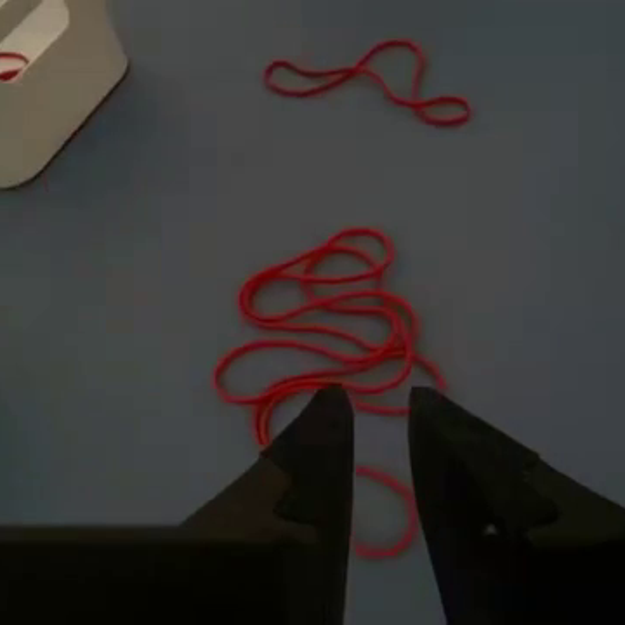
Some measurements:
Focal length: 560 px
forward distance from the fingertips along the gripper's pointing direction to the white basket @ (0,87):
20.8cm
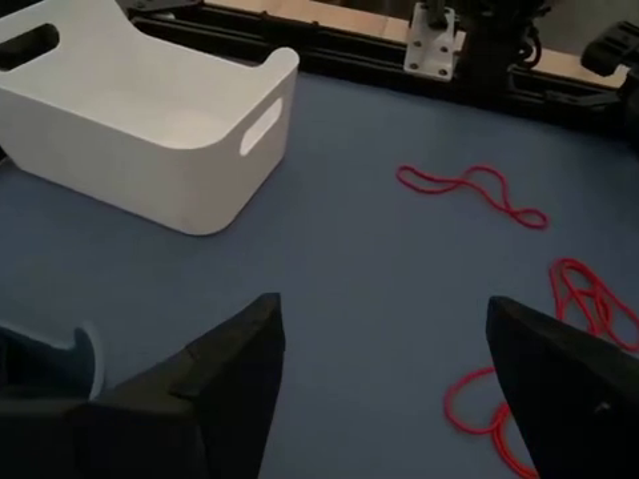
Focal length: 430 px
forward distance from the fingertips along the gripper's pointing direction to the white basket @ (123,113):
27.7cm
